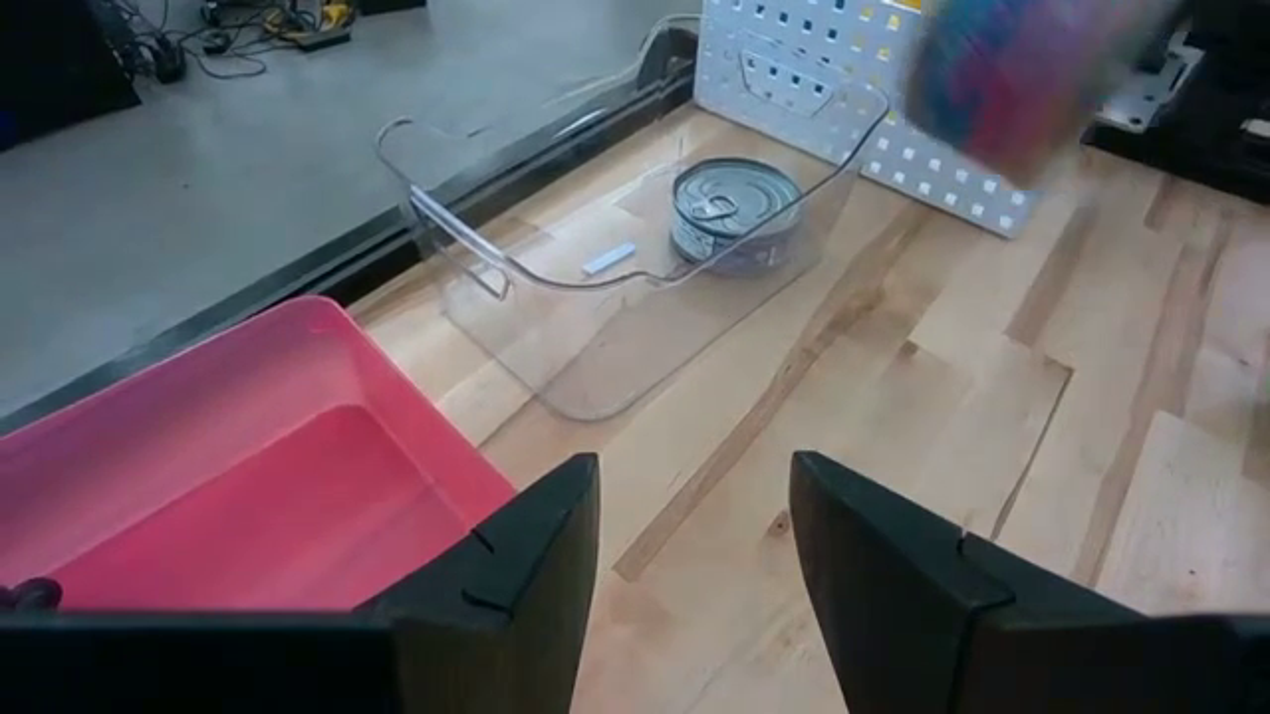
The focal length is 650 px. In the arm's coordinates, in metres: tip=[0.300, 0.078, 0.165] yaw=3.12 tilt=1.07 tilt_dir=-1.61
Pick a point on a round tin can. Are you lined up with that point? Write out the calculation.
Round tin can: at (735, 191)
Spot straight below the gripper: below the image
Gap right in the image ≈ 0.055 m
Gap up in the image ≈ 0.300 m
Image right, in the arm's axes = (cos(yaw), sin(yaw)) = (cos(3.12), sin(3.12)) = (-1.000, 0.022)
Image up, in the arm's axes = (-sin(yaw), cos(yaw)) = (-0.022, -1.000)
Move = gap right * image right + gap up * image up = 0.055 * (-1.000, 0.022) + 0.300 * (-0.022, -1.000) = (-0.062, -0.299) m
Target = tip + move = (0.300, 0.078) + (-0.062, -0.299) = (0.238, -0.221) m
Distance to move = sqrt((-0.062)^2 + (-0.299)^2) = 0.305 m
Lined up (within 0.02 m)? 0.305 >= 0.02, so no
